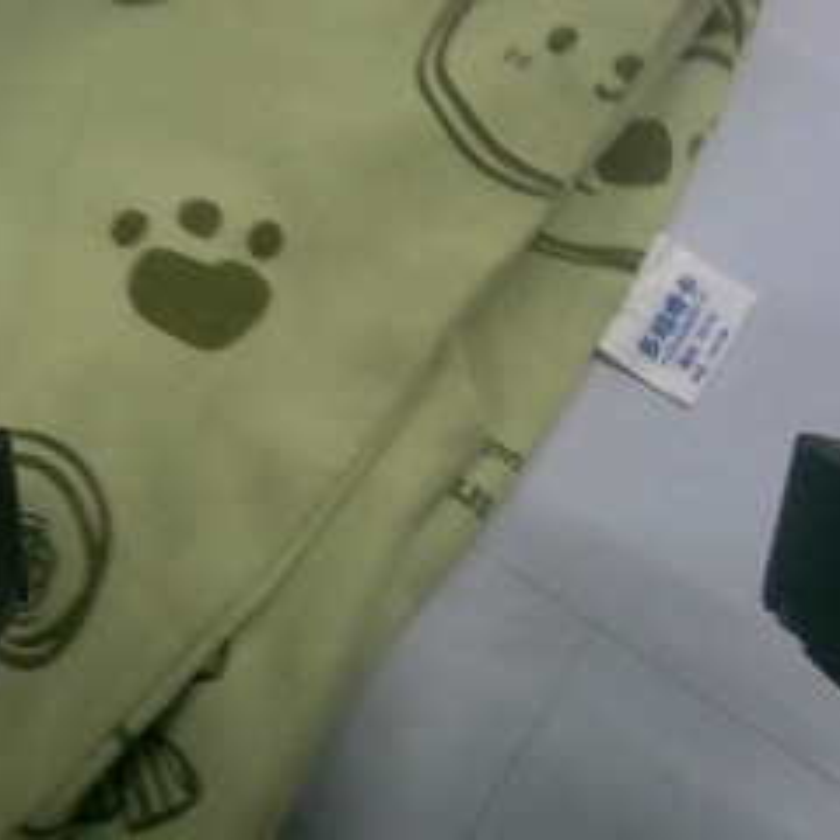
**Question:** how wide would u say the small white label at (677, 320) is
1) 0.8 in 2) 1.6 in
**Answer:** 1)

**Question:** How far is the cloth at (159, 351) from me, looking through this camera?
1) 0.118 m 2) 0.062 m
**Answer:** 1)

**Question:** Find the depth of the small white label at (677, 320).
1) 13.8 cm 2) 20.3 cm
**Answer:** 1)

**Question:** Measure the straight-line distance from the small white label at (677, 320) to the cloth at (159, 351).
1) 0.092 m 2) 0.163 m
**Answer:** 1)

